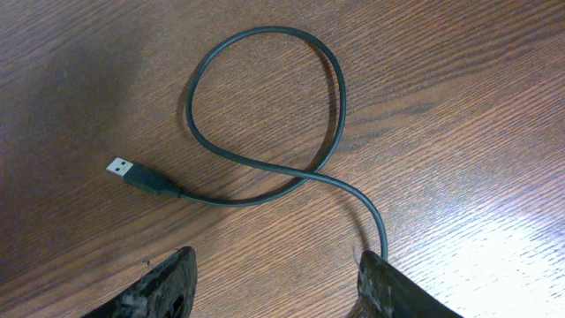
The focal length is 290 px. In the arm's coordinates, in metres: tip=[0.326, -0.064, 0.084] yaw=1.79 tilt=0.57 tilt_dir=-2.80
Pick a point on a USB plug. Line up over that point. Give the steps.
USB plug: at (139, 177)
Spot straight below the gripper: (291, 230)
Offset right in the picture ≈ -0.100 m
Offset up in the picture ≈ 0.034 m
Picture right, in the arm's axes = (cos(yaw), sin(yaw)) = (cos(1.79), sin(1.79)) = (-0.217, 0.976)
Picture up, in the arm's axes = (-sin(yaw), cos(yaw)) = (-0.976, -0.217)
Move = offset right × picture right + offset up × picture up = -0.100 × (-0.217, 0.976) + 0.034 × (-0.976, -0.217) = (-0.011, -0.105) m
New position = tip + move = (0.326, -0.064) + (-0.011, -0.105) = (0.315, -0.169) m
Length of the move = √((-0.011)² + (-0.105)²) = 0.106 m
Lined up to begin with (within 0.02 m)? 0.106 ≥ 0.02, so no
